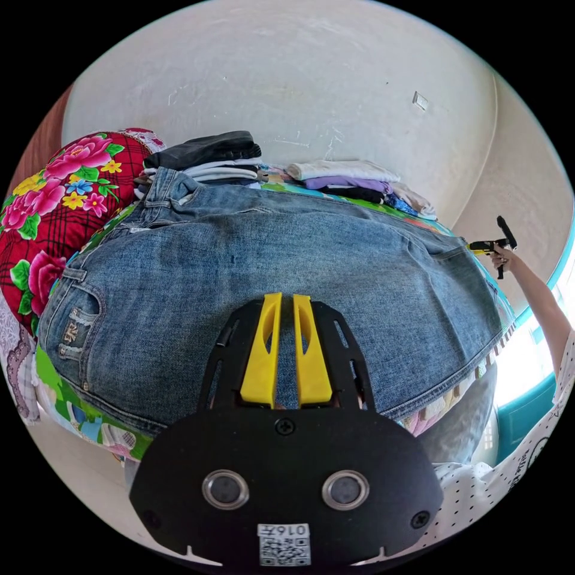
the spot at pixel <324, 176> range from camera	0.576 meters
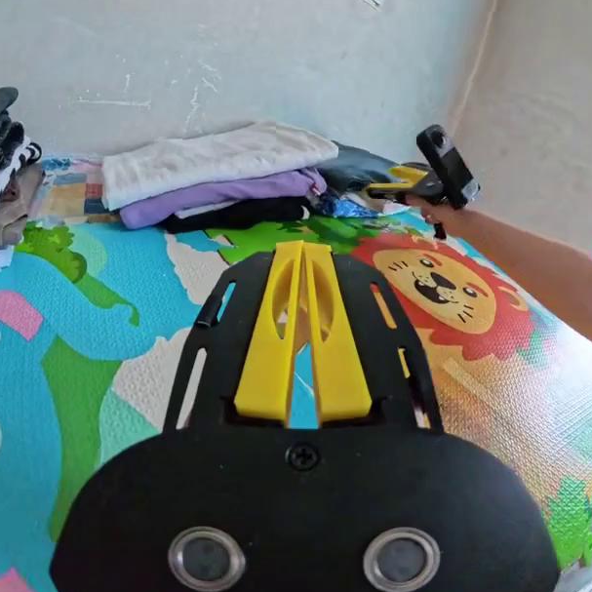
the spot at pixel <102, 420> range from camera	0.187 meters
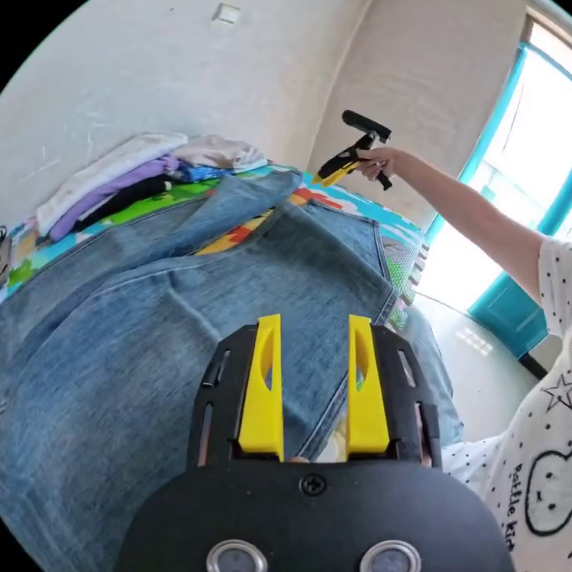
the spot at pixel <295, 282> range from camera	0.386 meters
